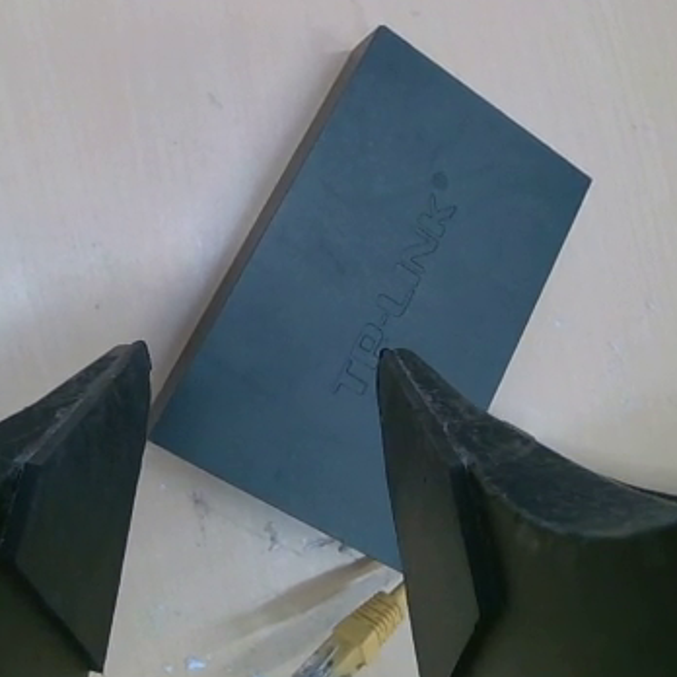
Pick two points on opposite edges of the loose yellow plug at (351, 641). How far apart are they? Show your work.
True size ≈ 1.5 cm
Edges: (335, 625), (371, 661)
Size in pixels = √((371 - 335)² + (661 - 625)²) = 51 px
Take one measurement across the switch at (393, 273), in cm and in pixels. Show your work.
True size ≈ 15.4 cm
Edges: (266, 503), (488, 103)
Size in pixels = √((488 - 266)² + (503 - 103)²) = 457 px
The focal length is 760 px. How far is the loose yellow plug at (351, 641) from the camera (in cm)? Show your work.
Distance = focal length × true size / size in pixels = 760 × 1.5 / 51 = 22.4 cm
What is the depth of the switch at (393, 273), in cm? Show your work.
Distance = focal length × true size / size in pixels = 760 × 15.4 / 457 = 25.6 cm
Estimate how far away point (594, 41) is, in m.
0.315
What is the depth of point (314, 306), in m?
0.240
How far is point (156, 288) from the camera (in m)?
0.250
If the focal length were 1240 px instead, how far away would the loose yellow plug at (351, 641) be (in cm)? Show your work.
Distance = focal length × true size / size in pixels = 1240 × 1.5 / 51 = 36.5 cm
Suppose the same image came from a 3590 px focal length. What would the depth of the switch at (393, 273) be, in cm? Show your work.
Distance = focal length × true size / size in pixels = 3590 × 15.4 / 457 = 121.0 cm
